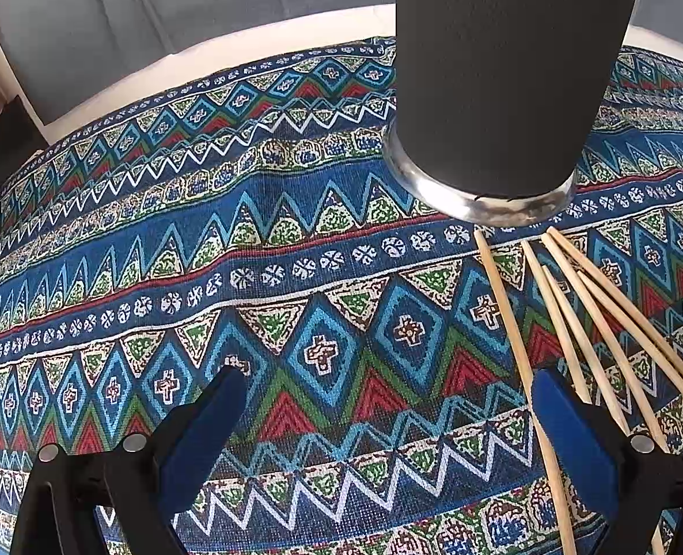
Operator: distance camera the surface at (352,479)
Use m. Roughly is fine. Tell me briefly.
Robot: 0.12 m or so.
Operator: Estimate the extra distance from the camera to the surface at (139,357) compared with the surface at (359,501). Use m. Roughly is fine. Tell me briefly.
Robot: By about 0.04 m.
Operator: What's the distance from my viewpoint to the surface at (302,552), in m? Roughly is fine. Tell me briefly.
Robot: Around 0.10 m.
